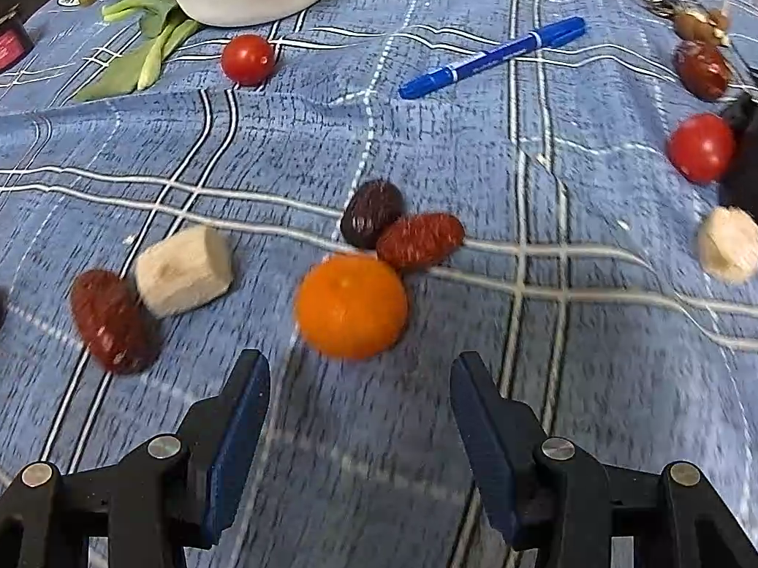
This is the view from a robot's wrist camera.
Would the wrinkled red date seen at x=106, y=311 mostly fit inside a crop of the image's right half?
No
Is more or less of the wrinkled red date seen at x=106, y=311 found on the photo's right half than on its left half?
Less
